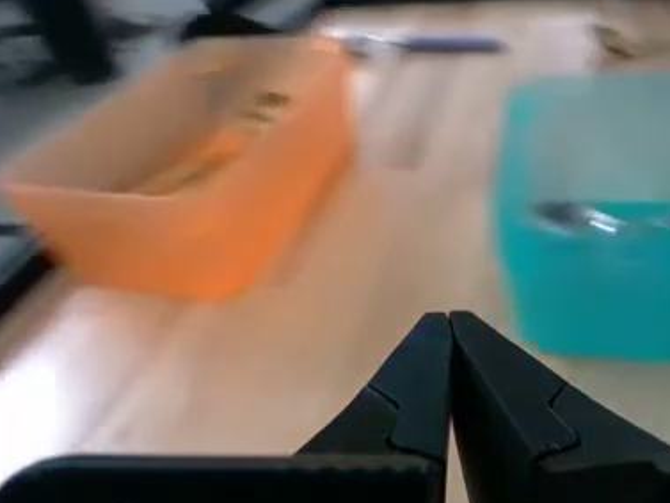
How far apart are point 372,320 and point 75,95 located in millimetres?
3482

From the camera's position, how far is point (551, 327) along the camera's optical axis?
0.692 ft

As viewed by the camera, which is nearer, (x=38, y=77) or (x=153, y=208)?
(x=153, y=208)

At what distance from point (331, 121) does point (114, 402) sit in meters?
0.197

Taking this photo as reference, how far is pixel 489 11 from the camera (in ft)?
1.834

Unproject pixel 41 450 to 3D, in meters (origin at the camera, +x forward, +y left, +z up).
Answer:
(0.242, 0.115, -0.079)

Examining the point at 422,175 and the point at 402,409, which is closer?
the point at 402,409

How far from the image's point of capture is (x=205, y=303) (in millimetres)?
292

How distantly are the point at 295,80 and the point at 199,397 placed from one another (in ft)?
0.745

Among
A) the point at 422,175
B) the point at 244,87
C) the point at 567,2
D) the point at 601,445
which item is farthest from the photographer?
the point at 567,2

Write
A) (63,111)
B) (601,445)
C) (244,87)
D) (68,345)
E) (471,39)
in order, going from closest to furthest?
(601,445), (68,345), (244,87), (471,39), (63,111)

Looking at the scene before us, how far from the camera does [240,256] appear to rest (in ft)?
0.944

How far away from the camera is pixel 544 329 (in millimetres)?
213

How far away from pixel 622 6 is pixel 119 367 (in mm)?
517

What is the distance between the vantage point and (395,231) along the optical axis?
1.010 feet

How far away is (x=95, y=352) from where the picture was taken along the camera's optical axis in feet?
0.922

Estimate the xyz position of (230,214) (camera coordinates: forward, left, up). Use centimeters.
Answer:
(27.4, 4.8, 1.7)

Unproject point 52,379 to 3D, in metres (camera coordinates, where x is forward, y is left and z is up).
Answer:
(0.273, 0.125, -0.057)

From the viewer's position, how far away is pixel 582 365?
0.215 metres

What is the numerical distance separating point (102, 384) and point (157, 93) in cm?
20.2

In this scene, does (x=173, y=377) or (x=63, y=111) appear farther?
(x=63, y=111)

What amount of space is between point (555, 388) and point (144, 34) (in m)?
4.179

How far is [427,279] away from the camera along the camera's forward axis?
273mm
